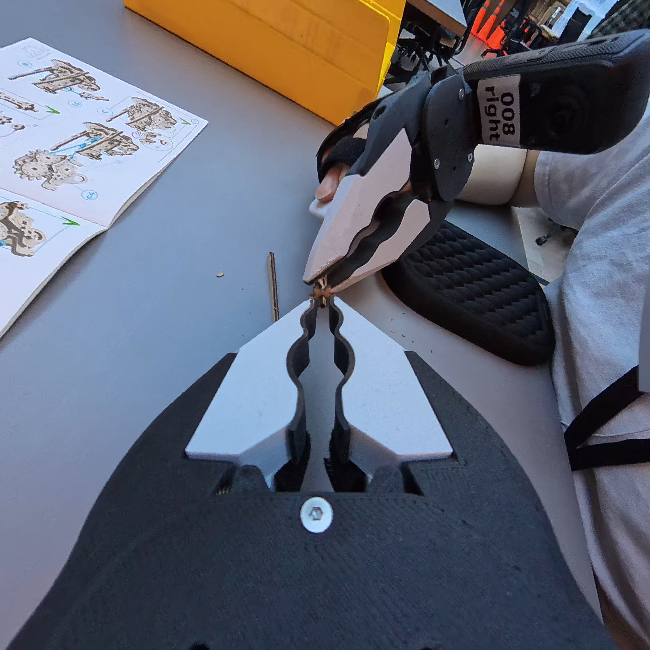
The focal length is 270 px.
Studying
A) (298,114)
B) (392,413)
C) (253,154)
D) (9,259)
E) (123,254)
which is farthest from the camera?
(298,114)

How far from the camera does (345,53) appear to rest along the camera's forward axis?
27.3cm

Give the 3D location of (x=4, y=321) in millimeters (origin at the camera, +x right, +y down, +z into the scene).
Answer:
(-146, -2, 124)

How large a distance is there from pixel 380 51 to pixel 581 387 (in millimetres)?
354

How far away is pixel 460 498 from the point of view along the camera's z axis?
0.056 metres

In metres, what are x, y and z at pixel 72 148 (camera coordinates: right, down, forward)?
(-0.170, -0.119, 0.183)

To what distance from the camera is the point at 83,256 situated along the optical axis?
0.155 metres

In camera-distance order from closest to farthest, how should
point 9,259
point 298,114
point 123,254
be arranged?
1. point 9,259
2. point 123,254
3. point 298,114

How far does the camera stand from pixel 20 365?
0.400 ft

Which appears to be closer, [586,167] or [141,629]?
[141,629]

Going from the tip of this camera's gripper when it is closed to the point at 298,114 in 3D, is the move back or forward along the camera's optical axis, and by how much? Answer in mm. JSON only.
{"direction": "forward", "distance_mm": 162}

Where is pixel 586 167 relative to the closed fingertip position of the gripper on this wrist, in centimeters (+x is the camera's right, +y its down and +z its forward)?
(26.0, -14.2, 11.8)

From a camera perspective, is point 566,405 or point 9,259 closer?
point 9,259

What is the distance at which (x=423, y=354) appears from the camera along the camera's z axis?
210 mm

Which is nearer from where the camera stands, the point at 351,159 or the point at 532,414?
the point at 351,159

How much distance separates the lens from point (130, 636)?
3.8 centimetres

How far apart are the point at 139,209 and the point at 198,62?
234 millimetres

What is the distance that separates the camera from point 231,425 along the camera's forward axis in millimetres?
71

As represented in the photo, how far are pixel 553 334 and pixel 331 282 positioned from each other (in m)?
0.226

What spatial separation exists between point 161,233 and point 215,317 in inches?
2.77

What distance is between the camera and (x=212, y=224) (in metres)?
0.198

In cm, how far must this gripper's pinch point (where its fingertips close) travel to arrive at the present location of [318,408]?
6.4

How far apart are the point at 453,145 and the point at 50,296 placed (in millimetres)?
251

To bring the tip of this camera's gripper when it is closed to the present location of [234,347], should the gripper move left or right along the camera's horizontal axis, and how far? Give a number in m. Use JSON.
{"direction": "left", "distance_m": 0.053}

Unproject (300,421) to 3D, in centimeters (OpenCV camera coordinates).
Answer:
(-0.7, 2.6, 7.3)

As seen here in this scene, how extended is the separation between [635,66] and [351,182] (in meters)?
0.124

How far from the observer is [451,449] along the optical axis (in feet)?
0.213
